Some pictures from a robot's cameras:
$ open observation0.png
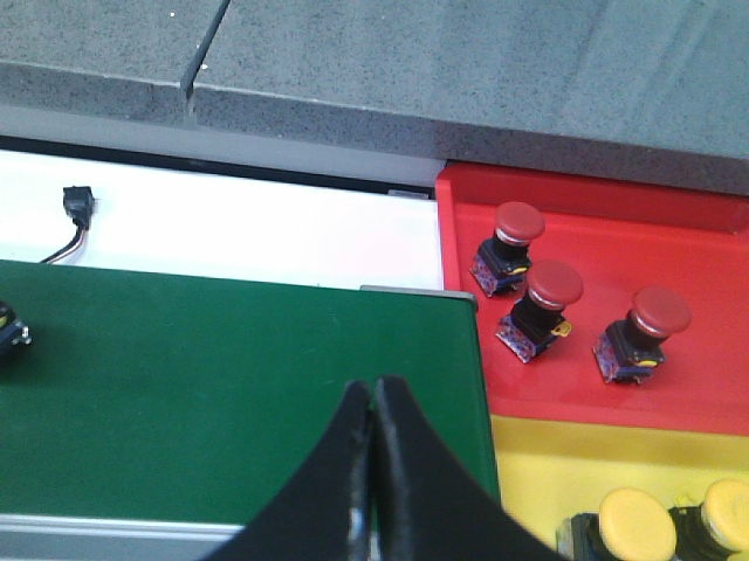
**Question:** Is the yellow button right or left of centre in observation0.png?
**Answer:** right

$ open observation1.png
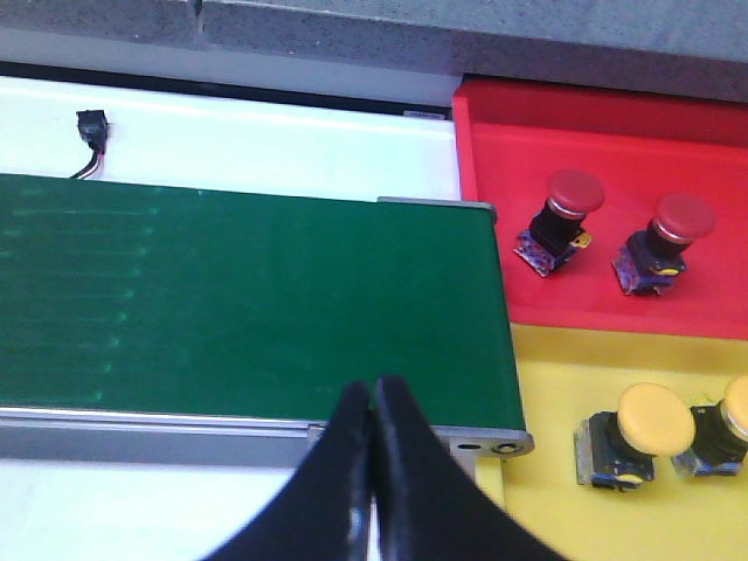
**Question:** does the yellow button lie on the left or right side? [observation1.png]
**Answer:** right

